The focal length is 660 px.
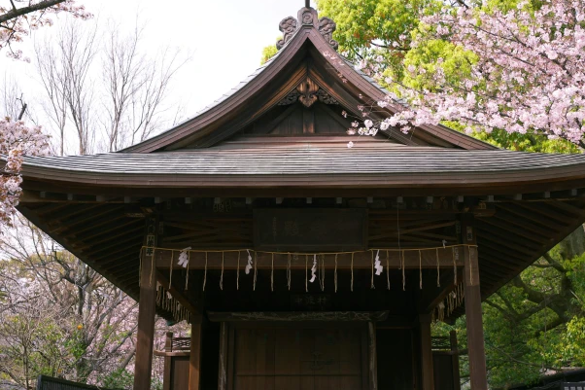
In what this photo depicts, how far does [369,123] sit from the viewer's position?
10335 mm

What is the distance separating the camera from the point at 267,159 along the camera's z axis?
9.32 m

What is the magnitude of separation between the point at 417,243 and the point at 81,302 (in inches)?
472

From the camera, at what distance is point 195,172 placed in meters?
8.19

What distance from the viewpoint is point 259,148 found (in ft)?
33.9

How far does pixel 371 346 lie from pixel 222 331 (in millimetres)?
2579

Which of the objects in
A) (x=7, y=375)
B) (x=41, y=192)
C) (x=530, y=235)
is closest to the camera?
(x=41, y=192)

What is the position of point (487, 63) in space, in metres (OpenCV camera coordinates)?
(4.80, -3.23, 16.13)

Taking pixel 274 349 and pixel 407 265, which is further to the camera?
pixel 274 349

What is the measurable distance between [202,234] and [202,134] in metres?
2.00

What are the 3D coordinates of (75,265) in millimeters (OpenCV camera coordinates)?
(-6463, 2114, 19777)

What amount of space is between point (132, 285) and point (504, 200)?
804cm

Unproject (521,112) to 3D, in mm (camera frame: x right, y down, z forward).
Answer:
(4493, -1622, 12827)

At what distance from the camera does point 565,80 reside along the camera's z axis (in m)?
13.1

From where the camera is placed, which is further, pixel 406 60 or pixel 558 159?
pixel 406 60

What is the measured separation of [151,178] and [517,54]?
9.43 metres

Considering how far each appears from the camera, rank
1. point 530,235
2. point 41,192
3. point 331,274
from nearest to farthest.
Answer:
point 41,192
point 530,235
point 331,274

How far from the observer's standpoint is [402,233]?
9.04 metres

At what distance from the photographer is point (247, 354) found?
11317mm

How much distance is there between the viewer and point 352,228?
879 cm

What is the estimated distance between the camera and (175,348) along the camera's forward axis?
13.7 metres

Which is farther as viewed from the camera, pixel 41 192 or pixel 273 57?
pixel 273 57

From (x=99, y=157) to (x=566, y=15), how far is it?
35.9 feet
